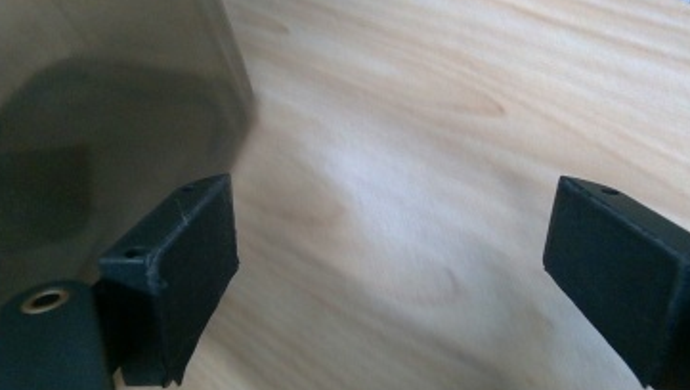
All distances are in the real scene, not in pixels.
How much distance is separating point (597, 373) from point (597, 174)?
57mm

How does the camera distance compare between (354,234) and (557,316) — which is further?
(354,234)

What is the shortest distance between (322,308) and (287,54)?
107mm

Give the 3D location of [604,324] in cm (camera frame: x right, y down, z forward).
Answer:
(4.9, 2.4, 7.8)

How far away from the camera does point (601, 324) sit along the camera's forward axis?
0.080m

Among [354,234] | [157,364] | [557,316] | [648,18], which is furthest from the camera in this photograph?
[648,18]

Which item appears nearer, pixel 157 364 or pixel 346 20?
pixel 157 364

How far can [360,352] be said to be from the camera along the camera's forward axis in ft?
0.372

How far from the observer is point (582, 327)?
0.107m

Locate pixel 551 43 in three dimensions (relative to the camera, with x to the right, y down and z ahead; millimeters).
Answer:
(77, -57, 152)

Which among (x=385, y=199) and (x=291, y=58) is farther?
(x=291, y=58)

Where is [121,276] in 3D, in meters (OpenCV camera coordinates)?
(-0.034, 0.012, 0.065)

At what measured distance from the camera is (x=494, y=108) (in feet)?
0.469

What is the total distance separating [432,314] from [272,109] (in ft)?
0.311

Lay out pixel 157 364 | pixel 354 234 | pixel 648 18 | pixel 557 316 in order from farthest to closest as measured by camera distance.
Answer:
pixel 648 18, pixel 354 234, pixel 557 316, pixel 157 364

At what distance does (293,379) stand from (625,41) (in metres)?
0.160

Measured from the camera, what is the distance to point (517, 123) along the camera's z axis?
0.454ft

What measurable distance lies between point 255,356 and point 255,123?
83 mm

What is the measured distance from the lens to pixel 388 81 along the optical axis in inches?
6.15

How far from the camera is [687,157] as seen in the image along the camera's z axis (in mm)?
123

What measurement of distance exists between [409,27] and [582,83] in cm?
6.8

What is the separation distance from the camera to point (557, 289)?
112 mm

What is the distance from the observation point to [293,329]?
11.9cm
